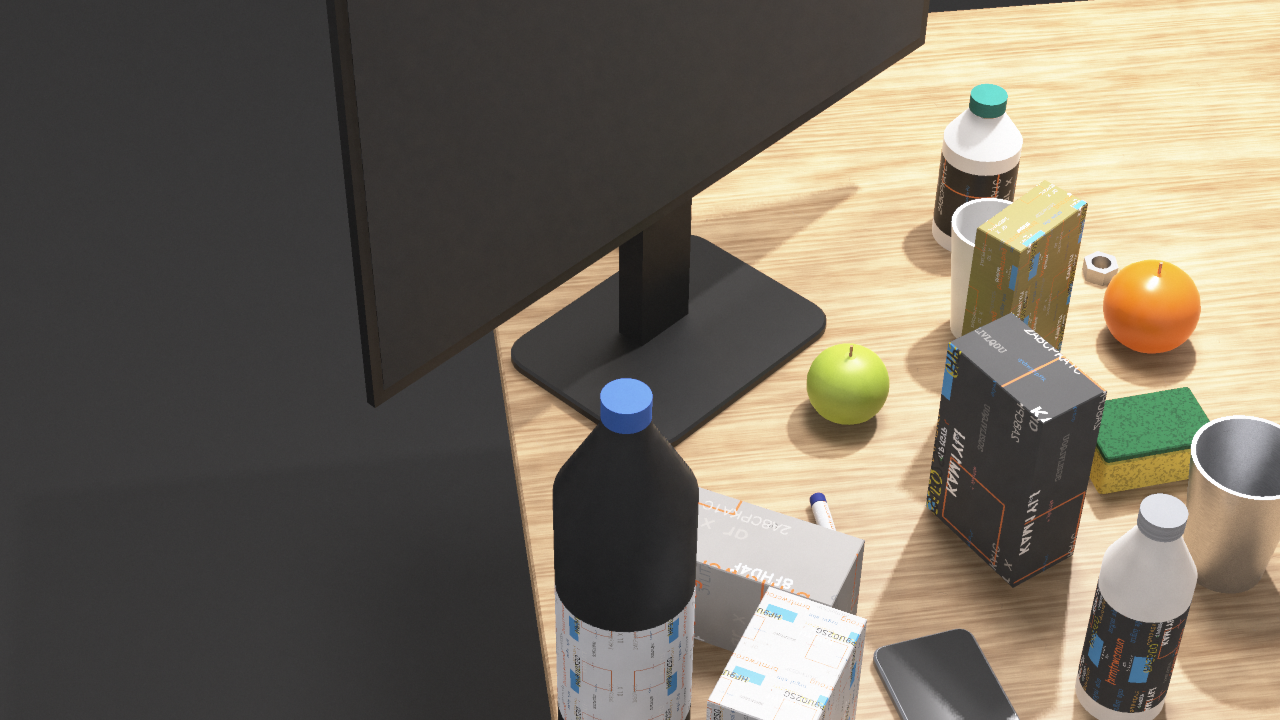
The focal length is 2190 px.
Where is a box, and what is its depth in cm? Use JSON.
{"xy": [1013, 448], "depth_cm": 149.9}
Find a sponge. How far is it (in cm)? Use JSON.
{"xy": [1146, 440], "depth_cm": 162.5}
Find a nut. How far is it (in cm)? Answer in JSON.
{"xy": [1099, 268], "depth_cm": 181.3}
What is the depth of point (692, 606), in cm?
136.3
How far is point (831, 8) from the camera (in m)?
1.691
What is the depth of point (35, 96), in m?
3.225
